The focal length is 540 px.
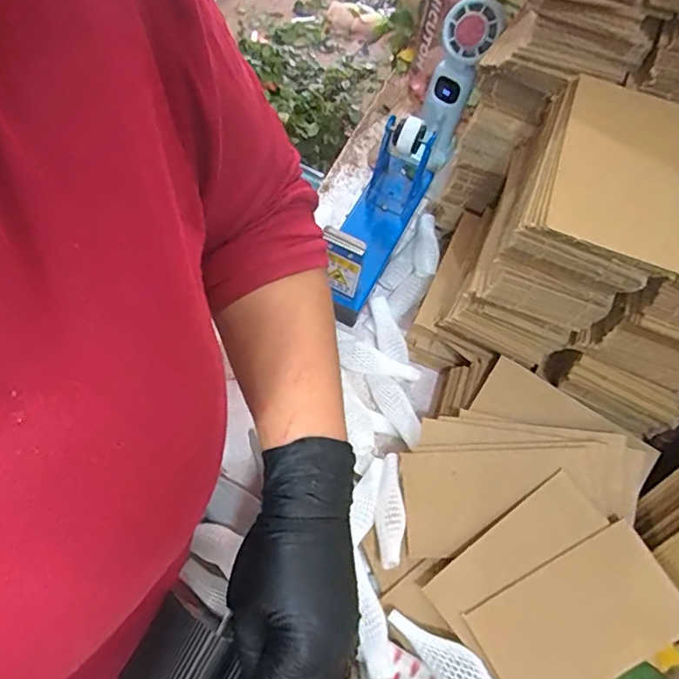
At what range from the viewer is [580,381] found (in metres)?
0.45

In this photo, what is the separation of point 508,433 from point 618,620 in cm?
14.4

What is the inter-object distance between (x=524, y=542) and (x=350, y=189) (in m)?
0.42

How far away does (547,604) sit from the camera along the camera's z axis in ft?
1.38

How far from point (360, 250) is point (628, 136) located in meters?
0.21

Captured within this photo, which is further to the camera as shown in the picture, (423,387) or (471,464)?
(423,387)

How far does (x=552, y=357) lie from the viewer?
1.469 feet

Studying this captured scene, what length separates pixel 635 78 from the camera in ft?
1.31

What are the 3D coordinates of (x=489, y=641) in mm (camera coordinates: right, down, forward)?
(107, 217, 412)

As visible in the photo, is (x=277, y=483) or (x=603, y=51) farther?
(x=603, y=51)

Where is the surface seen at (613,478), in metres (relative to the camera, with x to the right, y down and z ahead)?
(0.208, 0.105, 0.436)

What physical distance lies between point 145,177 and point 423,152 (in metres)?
0.42

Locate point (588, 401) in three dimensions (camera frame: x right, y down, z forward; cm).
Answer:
(20.5, 5.0, 46.7)

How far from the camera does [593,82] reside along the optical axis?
1.274ft

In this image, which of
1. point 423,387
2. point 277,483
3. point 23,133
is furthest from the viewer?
point 423,387

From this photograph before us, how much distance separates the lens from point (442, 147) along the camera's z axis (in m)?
0.67

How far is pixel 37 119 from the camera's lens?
14.4 cm

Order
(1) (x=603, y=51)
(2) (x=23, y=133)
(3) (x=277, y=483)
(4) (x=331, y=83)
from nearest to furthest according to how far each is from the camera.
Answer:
(2) (x=23, y=133), (3) (x=277, y=483), (1) (x=603, y=51), (4) (x=331, y=83)

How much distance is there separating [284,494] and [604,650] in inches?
10.80

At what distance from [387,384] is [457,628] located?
0.20 meters

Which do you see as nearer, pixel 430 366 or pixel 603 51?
pixel 603 51

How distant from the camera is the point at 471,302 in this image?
445 mm

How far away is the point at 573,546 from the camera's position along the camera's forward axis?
1.400ft
